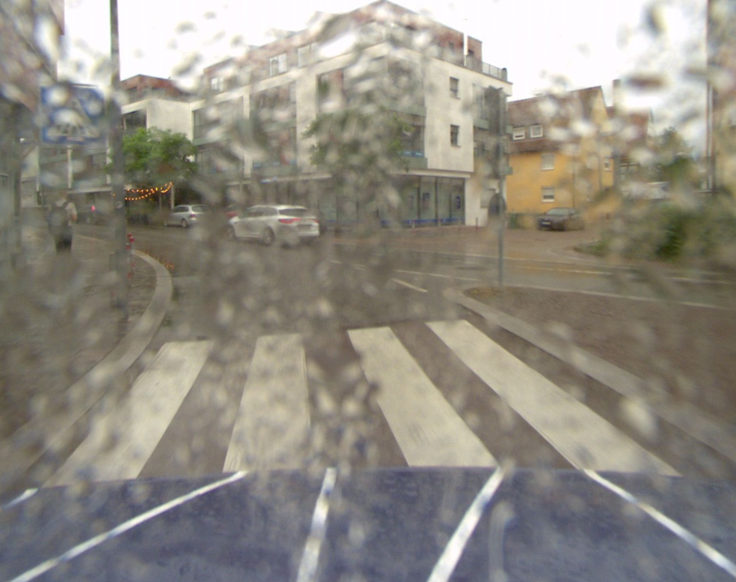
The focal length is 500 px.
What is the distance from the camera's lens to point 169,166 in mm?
31243

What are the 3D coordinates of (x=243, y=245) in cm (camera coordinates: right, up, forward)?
(-467, 169, 1818)

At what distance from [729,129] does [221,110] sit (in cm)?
3193

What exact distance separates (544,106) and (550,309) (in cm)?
4358

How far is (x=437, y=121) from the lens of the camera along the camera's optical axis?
93.5 ft

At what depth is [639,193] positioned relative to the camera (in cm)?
1904

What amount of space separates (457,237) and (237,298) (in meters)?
17.1

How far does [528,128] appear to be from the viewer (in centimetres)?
4369

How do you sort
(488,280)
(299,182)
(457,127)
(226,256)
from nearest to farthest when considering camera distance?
(488,280)
(226,256)
(457,127)
(299,182)

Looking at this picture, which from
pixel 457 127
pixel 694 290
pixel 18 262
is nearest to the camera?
pixel 18 262

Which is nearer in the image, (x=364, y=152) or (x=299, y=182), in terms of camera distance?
(x=364, y=152)

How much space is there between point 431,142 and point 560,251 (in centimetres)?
1434

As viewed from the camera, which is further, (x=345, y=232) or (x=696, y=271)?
(x=345, y=232)

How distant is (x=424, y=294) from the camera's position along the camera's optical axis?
8.83 meters

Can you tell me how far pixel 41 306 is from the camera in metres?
7.88

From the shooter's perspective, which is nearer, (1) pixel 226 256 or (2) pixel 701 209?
(2) pixel 701 209

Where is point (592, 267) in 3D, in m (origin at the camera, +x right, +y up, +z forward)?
(5.31, 0.62, 12.49)

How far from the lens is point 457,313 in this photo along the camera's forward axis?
7.14m

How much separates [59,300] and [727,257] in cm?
1418

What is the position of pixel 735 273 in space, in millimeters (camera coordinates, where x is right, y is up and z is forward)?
(7677, 454, 11237)

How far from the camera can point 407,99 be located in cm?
2699

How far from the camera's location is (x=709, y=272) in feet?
38.3

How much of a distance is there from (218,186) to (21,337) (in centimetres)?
3539
